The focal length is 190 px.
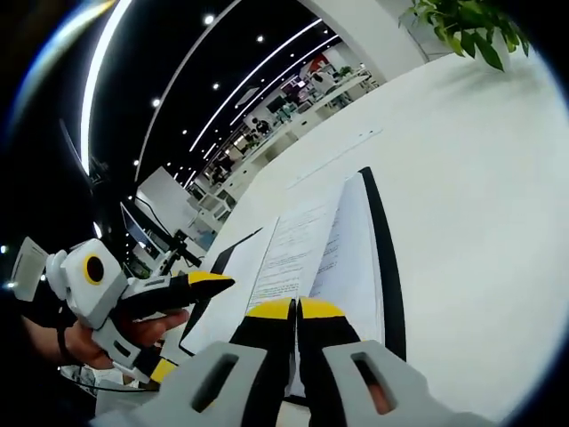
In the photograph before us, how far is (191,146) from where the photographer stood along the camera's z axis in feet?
15.770

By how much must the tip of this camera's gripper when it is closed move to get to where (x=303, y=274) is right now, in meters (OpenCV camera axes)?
(0.010, 0.005, 0.091)

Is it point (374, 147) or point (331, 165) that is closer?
point (374, 147)

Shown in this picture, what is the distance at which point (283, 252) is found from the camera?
28.5 centimetres

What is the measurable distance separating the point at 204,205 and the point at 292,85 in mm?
3729

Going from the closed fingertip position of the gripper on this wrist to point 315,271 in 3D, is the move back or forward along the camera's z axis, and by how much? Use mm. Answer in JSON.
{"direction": "forward", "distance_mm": 80}

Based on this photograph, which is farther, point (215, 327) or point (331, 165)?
point (331, 165)

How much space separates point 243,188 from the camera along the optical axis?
2832 mm

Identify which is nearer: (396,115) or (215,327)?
(215,327)

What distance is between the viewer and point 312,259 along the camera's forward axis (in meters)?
0.225

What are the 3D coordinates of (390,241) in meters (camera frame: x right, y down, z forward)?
(0.098, 0.023, 0.168)

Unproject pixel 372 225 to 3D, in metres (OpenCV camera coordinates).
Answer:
(0.090, 0.008, 0.194)

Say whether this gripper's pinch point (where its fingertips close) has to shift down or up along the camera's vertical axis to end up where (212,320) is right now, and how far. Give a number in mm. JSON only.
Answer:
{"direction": "down", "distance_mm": 132}

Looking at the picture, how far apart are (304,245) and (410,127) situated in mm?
296

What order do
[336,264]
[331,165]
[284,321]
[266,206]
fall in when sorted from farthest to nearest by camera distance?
[266,206]
[331,165]
[336,264]
[284,321]

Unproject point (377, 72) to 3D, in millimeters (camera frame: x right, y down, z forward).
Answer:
(1184, -2007, 1812)

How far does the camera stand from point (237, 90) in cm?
414.9

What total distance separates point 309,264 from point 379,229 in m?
0.091

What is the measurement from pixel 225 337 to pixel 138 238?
2.179ft

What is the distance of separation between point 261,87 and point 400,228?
6.635m

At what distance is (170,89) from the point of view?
1977mm

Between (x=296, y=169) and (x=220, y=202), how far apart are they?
293.2cm

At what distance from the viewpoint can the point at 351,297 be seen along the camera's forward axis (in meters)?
0.149

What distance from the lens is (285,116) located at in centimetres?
485.2

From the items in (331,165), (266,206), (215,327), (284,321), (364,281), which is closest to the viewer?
(284,321)

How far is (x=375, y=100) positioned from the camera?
1.858 ft

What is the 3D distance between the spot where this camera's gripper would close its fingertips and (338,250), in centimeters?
9.7
